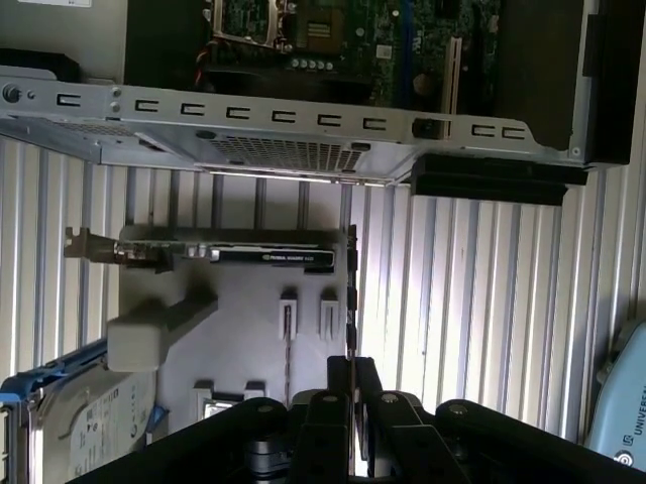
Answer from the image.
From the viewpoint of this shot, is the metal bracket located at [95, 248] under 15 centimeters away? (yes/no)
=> no
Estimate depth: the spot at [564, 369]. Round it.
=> approx. 38 centimeters
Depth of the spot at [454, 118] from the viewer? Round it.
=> approx. 19 centimeters
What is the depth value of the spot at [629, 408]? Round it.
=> approx. 35 centimeters
